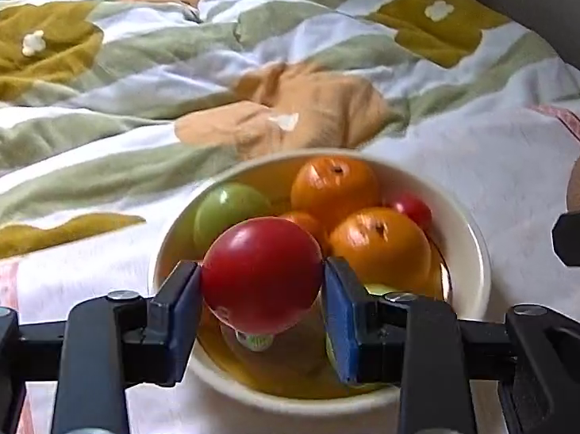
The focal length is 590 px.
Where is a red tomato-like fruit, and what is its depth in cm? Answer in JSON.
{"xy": [262, 271], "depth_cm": 13.9}
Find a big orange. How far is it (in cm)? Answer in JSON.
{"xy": [332, 185], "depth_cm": 36.7}
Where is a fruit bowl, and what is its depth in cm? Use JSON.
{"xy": [243, 378], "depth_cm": 30.4}
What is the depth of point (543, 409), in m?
0.07
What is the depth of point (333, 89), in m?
0.82
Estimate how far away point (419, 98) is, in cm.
81.3
